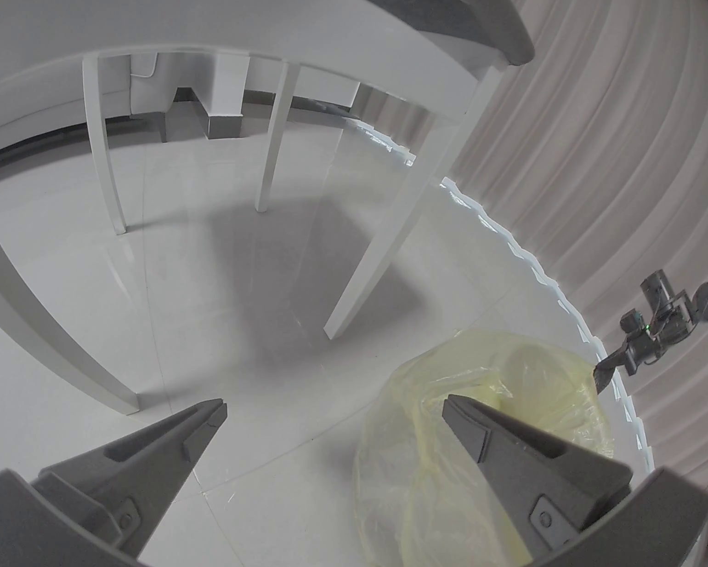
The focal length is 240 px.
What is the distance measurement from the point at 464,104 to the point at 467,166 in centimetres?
134.7

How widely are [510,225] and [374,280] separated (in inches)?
49.30

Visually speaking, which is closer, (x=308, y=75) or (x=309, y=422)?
(x=309, y=422)

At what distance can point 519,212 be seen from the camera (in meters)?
1.119

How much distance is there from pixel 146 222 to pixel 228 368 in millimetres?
386

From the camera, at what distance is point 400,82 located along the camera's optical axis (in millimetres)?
111

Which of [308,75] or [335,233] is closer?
[335,233]

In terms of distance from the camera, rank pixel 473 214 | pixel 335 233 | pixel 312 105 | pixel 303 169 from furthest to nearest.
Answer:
pixel 312 105 → pixel 473 214 → pixel 303 169 → pixel 335 233

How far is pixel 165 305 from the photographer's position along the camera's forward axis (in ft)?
1.037

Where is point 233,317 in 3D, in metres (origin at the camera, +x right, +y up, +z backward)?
(-0.197, -0.056, -0.357)

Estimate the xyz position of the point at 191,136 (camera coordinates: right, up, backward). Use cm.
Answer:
(-62.2, 58.2, -70.7)

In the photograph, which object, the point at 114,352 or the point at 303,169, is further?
the point at 303,169

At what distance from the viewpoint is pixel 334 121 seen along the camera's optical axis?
1534 mm

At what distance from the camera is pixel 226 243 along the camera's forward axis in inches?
17.64

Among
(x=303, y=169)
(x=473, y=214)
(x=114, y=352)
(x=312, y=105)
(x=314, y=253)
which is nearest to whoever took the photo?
(x=114, y=352)

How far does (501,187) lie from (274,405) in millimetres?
1421

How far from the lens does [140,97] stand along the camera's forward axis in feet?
1.442

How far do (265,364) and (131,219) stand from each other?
1.489ft

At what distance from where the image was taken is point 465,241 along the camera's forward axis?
0.915 m

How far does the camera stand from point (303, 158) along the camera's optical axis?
0.868m

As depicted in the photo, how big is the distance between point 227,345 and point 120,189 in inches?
21.65

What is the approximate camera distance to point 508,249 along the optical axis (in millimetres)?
1103

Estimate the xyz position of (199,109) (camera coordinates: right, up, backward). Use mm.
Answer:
(-821, 969, -953)
